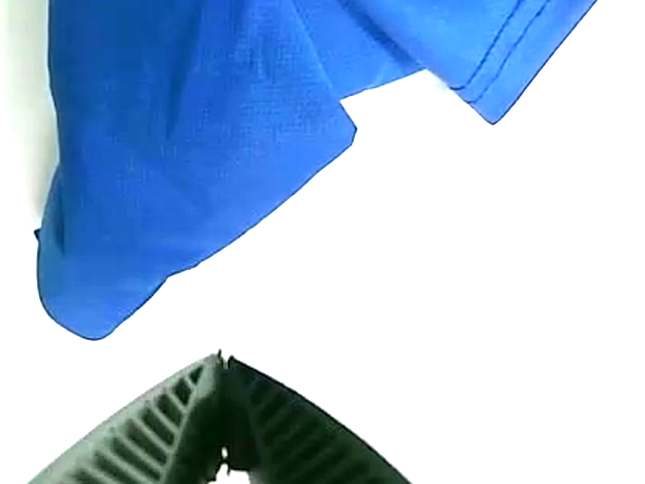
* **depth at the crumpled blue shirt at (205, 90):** 7.1 inches.
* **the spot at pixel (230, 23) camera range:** 7.0 inches.
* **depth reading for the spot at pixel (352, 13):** 7.3 inches.
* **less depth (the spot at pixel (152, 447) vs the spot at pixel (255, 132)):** The spot at pixel (152, 447).
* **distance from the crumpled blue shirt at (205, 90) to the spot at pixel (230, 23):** 0.7 inches.
